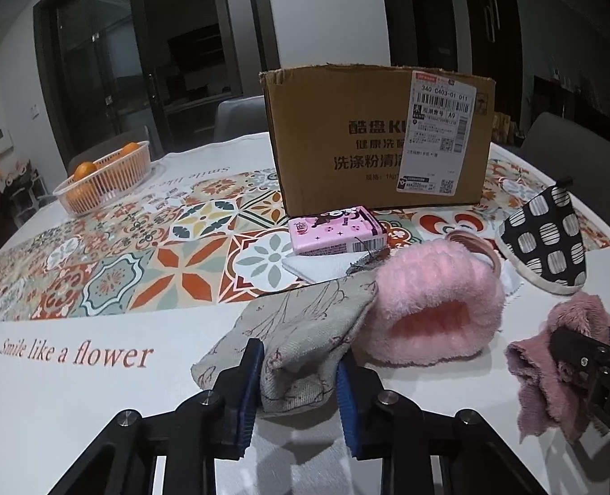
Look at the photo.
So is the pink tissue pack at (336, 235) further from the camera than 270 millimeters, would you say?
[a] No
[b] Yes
[a] No
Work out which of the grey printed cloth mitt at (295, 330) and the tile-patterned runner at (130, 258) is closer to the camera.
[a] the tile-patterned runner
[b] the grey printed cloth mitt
[b] the grey printed cloth mitt
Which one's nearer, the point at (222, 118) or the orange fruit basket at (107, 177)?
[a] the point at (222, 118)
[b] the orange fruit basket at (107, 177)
[b] the orange fruit basket at (107, 177)
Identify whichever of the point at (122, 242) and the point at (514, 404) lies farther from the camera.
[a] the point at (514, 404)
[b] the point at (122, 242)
[b] the point at (122, 242)
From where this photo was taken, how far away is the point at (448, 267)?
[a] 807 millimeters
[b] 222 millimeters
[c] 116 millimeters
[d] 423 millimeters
[c] 116 millimeters
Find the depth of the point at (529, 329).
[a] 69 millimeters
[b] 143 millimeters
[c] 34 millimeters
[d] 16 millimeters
[b] 143 millimeters
